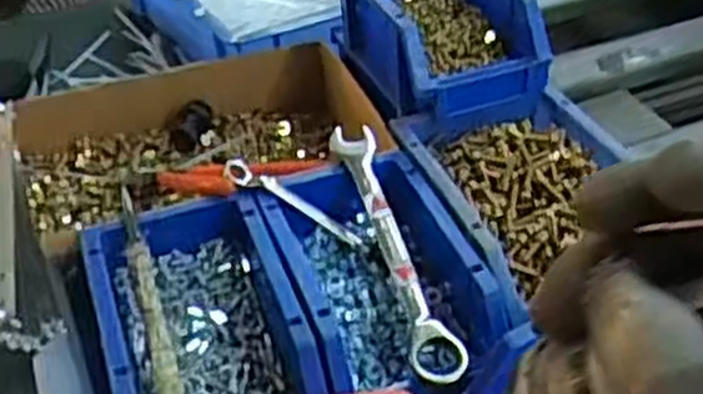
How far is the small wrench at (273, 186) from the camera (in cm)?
56.7
